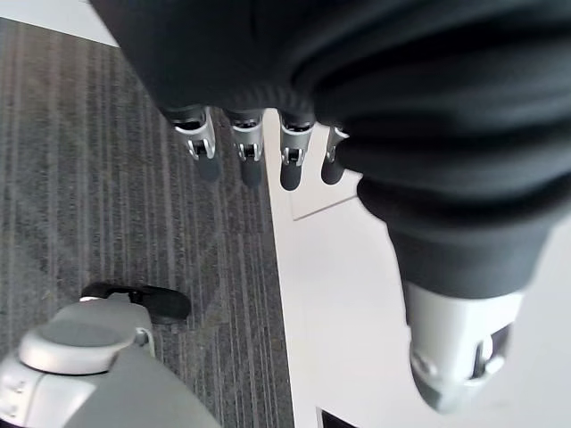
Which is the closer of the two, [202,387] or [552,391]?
[552,391]

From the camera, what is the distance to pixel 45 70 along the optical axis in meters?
0.551

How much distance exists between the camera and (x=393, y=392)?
0.454 meters

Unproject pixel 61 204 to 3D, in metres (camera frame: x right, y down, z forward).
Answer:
(-0.437, -0.050, 0.527)

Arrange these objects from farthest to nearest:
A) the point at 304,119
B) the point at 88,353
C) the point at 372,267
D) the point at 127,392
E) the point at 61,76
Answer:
the point at 61,76
the point at 372,267
the point at 88,353
the point at 127,392
the point at 304,119

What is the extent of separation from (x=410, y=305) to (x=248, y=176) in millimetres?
139

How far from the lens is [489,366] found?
0.222ft

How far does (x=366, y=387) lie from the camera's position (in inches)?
19.75

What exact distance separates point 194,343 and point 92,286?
228 millimetres

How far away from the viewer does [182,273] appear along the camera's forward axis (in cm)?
62.0

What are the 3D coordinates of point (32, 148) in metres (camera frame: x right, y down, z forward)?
(-0.485, -0.154, 0.519)

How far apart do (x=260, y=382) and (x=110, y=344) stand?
488 mm

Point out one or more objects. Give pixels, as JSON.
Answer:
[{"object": "floor", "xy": [108, 197]}]

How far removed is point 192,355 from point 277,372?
0.719 ft

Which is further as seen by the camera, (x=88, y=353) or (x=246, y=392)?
(x=246, y=392)

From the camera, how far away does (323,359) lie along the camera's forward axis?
0.601 metres

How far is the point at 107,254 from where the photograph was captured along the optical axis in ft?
1.808

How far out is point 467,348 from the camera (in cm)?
6.6
